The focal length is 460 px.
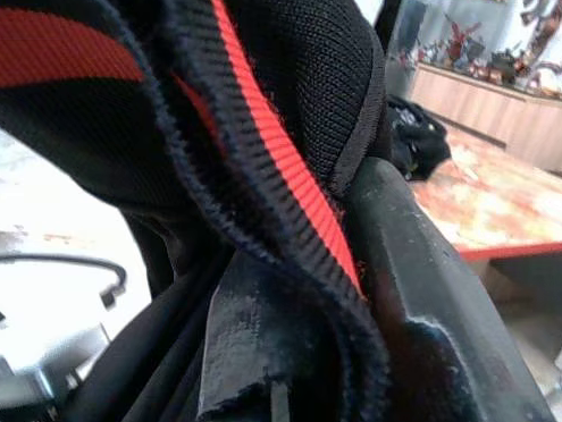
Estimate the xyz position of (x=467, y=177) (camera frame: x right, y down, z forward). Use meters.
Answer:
(0.356, -0.064, 0.878)

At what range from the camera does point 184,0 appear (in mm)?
64

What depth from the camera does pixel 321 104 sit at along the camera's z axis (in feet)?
0.238

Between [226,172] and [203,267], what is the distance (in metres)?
0.039

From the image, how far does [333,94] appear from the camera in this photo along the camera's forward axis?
7.2 cm

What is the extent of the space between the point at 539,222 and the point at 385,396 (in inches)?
31.19

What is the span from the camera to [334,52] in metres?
0.072

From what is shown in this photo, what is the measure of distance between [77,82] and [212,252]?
0.152ft

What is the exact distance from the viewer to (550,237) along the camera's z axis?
710mm

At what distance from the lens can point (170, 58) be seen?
64mm

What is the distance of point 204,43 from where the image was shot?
6.7 cm

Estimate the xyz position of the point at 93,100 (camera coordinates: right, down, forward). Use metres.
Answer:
(-0.029, -0.017, 0.072)

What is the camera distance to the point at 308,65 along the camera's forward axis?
0.072 meters

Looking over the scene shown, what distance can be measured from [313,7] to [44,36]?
39 millimetres

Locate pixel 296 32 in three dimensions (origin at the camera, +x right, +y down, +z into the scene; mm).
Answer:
(2, -27, 70)

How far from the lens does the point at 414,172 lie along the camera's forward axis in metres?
0.810

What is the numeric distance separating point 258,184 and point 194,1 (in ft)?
0.092

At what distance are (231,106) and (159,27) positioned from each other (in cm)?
1.5
